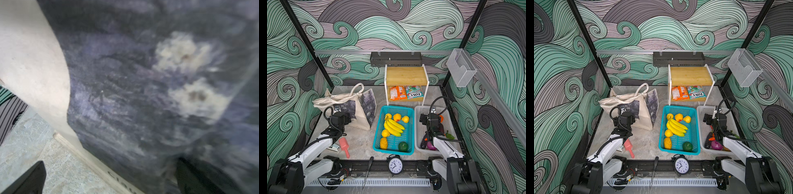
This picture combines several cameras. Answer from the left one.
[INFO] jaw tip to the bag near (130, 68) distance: 0.067 m
